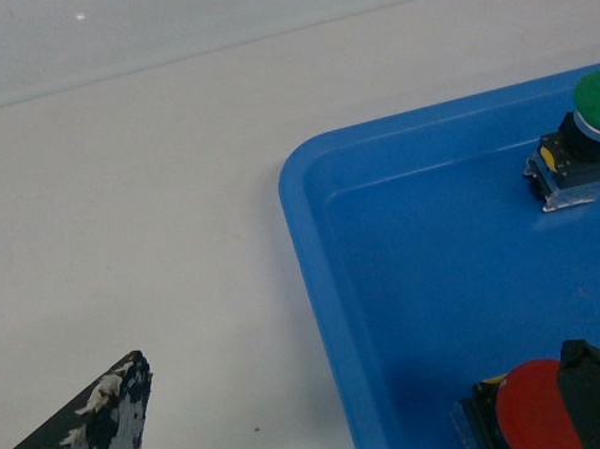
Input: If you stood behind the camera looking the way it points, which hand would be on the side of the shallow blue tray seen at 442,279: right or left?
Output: right
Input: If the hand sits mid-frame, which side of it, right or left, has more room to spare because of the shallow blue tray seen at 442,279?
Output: left
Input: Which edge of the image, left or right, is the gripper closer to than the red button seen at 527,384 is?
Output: left
